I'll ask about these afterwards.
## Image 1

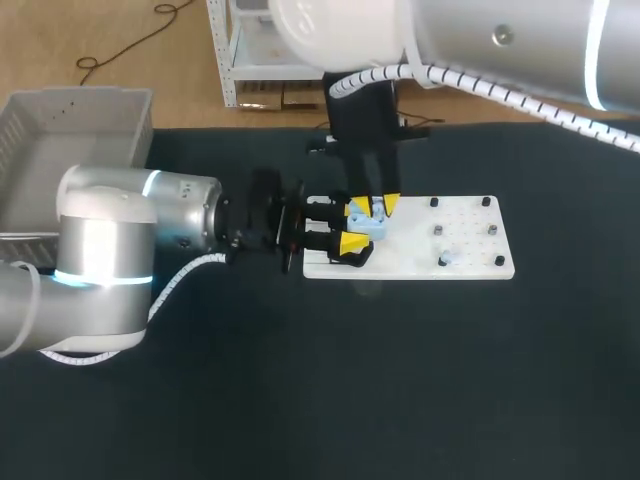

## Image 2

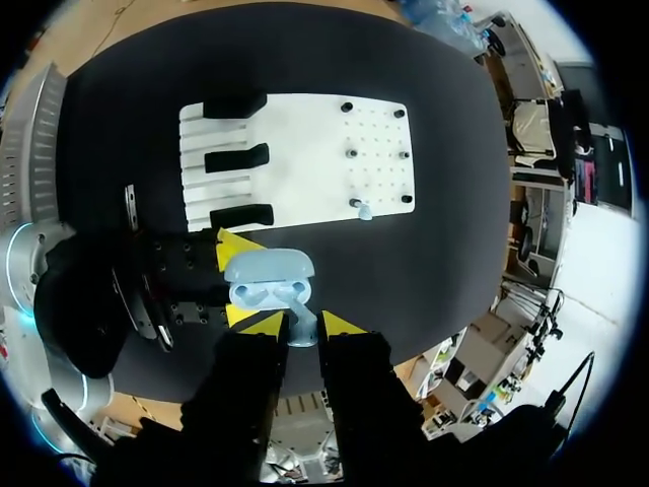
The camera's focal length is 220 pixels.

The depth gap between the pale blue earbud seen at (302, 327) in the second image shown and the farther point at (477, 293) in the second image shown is 30 cm.
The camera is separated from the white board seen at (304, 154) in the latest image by 23 cm.
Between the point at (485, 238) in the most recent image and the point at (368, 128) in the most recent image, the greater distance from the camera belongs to the point at (485, 238) in the most recent image.
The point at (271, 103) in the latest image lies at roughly 21 cm from the camera.
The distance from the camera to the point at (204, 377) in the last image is 27 cm.
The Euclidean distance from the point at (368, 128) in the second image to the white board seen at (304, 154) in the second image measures 9 cm.
